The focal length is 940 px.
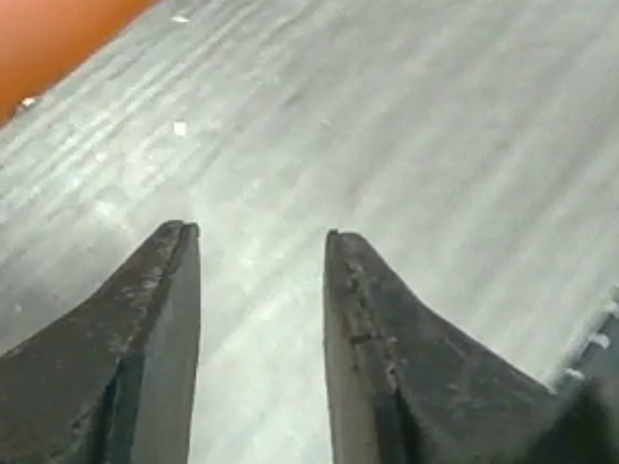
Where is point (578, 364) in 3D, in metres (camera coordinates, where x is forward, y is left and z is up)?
(0.240, -0.067, -0.032)

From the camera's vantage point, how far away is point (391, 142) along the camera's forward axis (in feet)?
0.720

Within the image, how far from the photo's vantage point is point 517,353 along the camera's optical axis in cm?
23.2

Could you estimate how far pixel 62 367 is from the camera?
90 mm

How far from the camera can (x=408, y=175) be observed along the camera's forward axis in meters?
0.221

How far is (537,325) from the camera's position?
0.772 feet

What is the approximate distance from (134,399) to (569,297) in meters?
0.173

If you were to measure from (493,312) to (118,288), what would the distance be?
132 mm

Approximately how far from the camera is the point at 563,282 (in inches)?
9.45

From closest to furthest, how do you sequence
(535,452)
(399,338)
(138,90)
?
(535,452), (399,338), (138,90)

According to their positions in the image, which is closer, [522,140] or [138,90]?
[138,90]

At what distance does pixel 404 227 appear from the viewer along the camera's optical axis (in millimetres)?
219

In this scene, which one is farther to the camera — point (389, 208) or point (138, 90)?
point (389, 208)

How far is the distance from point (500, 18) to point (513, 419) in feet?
0.586

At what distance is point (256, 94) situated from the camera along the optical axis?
204mm

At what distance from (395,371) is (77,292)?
10.7 centimetres

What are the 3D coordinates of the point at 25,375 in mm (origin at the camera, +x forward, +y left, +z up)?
(87, 26, -13)

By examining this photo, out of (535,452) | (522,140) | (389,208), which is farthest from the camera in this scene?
(522,140)

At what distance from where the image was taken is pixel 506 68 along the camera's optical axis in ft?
0.778

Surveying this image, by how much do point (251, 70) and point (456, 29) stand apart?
5.8 cm

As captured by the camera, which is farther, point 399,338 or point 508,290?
point 508,290

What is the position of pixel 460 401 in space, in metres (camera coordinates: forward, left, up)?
(0.081, -0.013, -0.014)

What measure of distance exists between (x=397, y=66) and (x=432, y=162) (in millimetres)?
24
